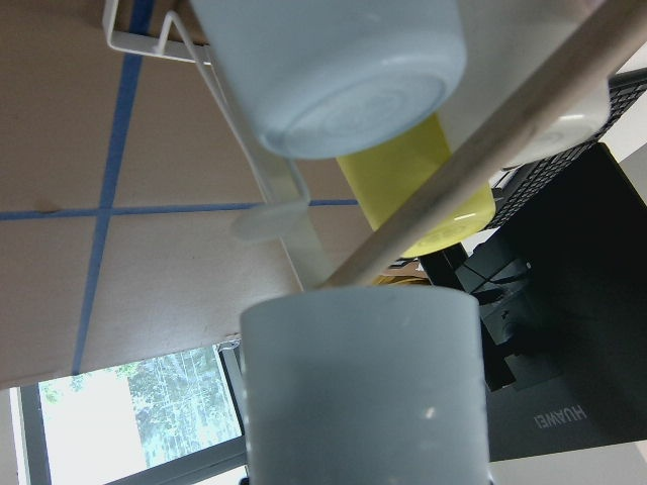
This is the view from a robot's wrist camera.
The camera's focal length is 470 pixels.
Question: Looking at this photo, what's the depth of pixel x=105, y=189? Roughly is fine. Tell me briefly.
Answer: In this image, the depth of pixel x=105, y=189 is roughly 348mm.

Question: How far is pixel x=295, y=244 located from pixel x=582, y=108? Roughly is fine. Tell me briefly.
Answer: The distance separating pixel x=295, y=244 and pixel x=582, y=108 is roughly 124mm.

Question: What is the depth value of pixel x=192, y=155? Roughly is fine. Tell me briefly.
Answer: From the viewpoint of this photo, pixel x=192, y=155 is 351mm away.

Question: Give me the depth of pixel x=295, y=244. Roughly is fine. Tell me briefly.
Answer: The depth of pixel x=295, y=244 is 213mm.

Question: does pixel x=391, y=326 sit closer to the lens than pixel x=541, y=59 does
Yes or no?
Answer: yes

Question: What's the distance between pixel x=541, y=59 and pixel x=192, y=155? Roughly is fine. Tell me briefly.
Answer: In the real scene, pixel x=541, y=59 and pixel x=192, y=155 are separated by 262mm, point to point.

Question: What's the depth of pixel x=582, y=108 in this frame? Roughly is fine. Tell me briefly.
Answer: The estimated depth of pixel x=582, y=108 from the camera is 157mm.

